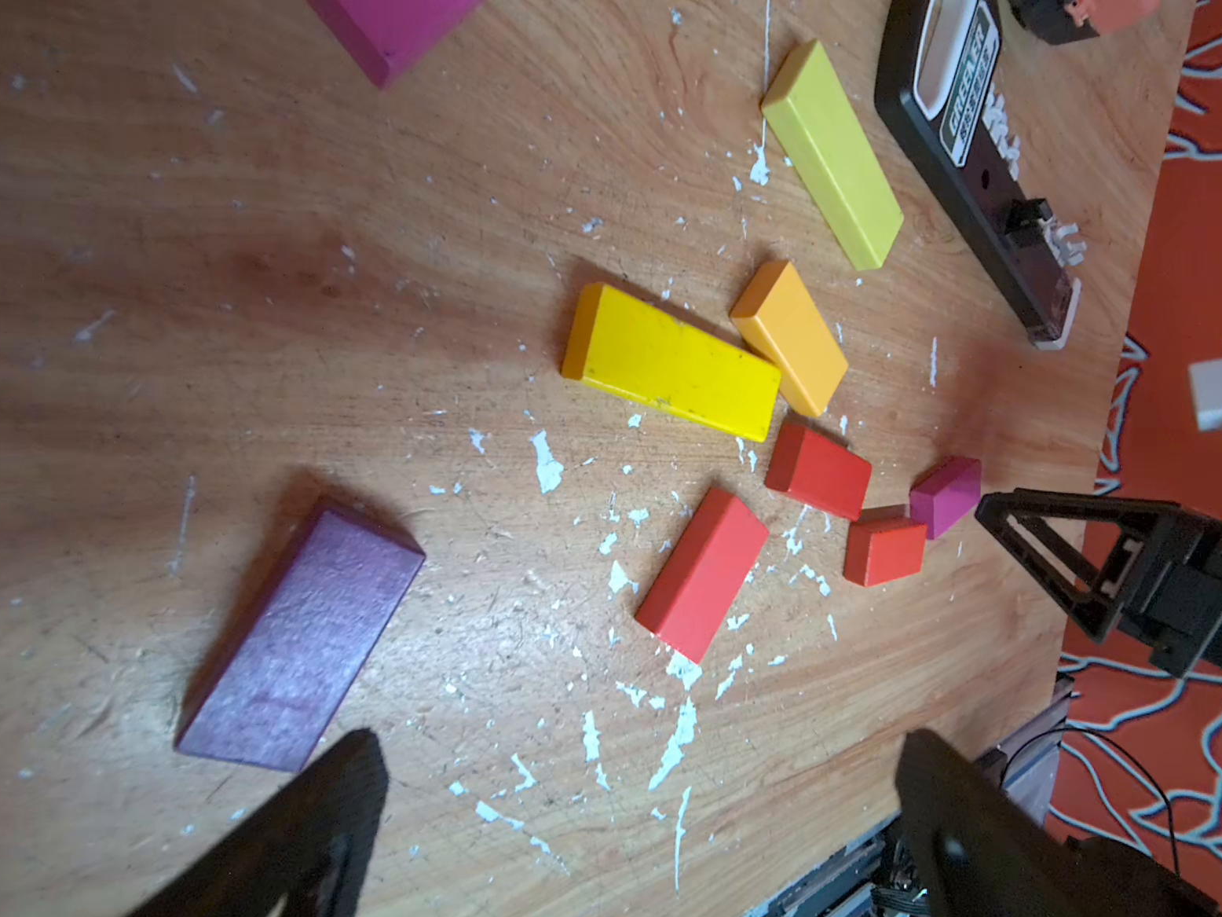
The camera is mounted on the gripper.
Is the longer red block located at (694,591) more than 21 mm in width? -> Yep
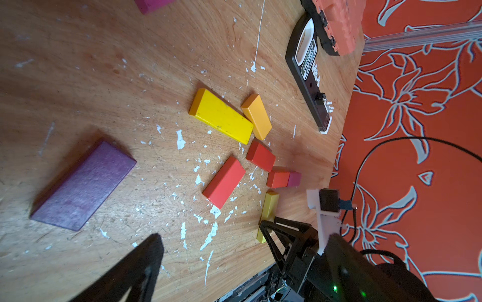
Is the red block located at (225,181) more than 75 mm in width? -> Nope
